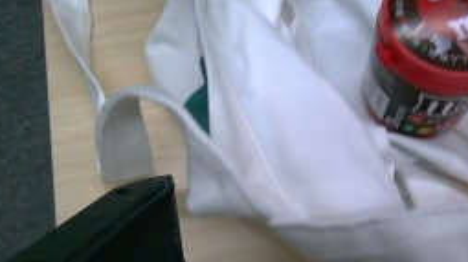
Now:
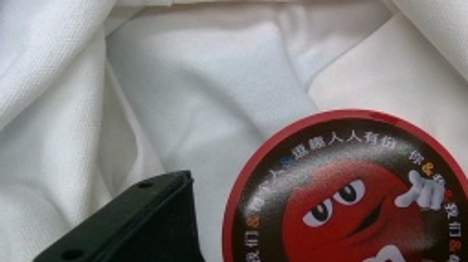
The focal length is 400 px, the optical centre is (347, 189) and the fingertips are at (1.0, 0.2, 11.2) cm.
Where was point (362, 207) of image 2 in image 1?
out of view
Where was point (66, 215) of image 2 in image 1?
[269, 20]
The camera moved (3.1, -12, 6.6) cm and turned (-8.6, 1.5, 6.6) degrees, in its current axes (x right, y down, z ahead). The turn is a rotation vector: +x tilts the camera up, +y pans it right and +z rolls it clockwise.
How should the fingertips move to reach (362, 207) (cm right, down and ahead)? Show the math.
Match in image 1: out of view, so can't triangulate
Estimated depth ≈ 9.6 cm
Right of the camera = (x − centre x) × depth / focal length = (362 − 347) × 9.6 / 400 = 0.4 cm
Down from the camera = (y − centre y) × depth / focal length = (207 − 189) × 9.6 / 400 = 0.4 cm
Offset = (right, down, depth) − fingertips = (0.4, 0.4, 9.6) − (1.0, 0.2, 11.2) = (-0.6, 0.2, -1.6) cm
Would closing now pinch that exact spot? yes
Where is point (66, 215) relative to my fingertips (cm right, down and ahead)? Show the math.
Match in image 1: (269, 20)
Lens distortion: small
Without the rotation = (269, 20) rotated by (8.6, -1.5, -6.6) degrees = (227, -45)
Parallax in y = -45 − 215 = -260 px
Pixels from centre = -45 − 189 = -234 px
Depth = (focal length × move down − pixels from centre × move ahead) / parallax = (400 × (-12) − (-234) × 6.6) / (-260) = (-4800 − (-1544.4)) / (-260) = -3255.6 / (-260) = 12.5 cm
Right of the camera = (x − centre x) × depth / focal length = (66 − 347) × 12.5 / 400 = -8.8 cm
Down from the camera = (y − centre y) × depth / focal length = (215 − 189) × 12.5 / 400 = 0.8 cm
Offset = (right, down, depth) − fingertips = (-8.8, 0.8, 12.5) − (1.0, 0.2, 11.2) = (-9.8, 0.6, 1.3) cm
Would closing now pinch that exact spot? no
